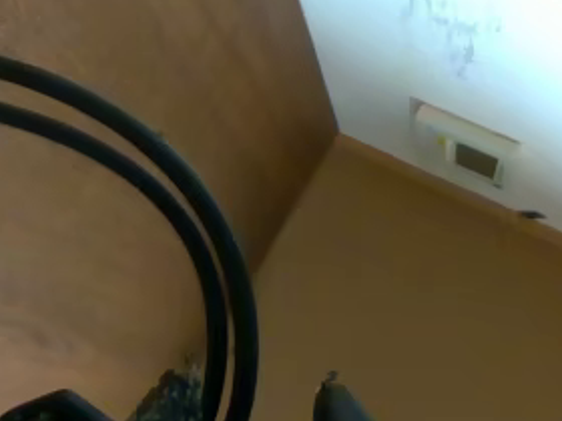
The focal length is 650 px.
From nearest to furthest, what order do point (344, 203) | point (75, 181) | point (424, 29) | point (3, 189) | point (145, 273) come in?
point (3, 189) → point (75, 181) → point (424, 29) → point (145, 273) → point (344, 203)

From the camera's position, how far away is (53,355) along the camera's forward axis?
0.586 metres

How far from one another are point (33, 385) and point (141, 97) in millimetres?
278

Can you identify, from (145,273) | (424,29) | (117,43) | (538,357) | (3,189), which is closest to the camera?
(3,189)

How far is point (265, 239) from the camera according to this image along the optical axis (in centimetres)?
95.9

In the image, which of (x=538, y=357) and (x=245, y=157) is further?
(x=538, y=357)

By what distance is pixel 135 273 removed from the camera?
65.1 centimetres

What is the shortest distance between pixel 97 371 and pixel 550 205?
0.599m

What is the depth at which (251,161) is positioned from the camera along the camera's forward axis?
0.778 m

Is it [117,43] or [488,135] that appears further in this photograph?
[488,135]

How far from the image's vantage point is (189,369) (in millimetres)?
927

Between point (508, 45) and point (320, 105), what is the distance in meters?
0.358

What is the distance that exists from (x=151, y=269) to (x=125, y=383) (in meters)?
0.166

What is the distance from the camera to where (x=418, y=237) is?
98.2 cm

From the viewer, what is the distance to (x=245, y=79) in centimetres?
67.0

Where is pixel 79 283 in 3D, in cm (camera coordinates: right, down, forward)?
(-17.7, 6.4, 57.1)

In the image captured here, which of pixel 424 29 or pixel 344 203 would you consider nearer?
pixel 424 29

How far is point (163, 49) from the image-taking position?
1.700 feet

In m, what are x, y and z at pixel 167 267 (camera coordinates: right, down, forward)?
(-0.124, 0.062, 0.712)

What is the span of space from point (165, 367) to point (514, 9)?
1.948 ft

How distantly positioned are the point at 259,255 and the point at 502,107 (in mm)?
429

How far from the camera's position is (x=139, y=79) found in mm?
510

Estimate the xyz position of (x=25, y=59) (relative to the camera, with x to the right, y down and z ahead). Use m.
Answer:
(-0.159, -0.094, 0.396)
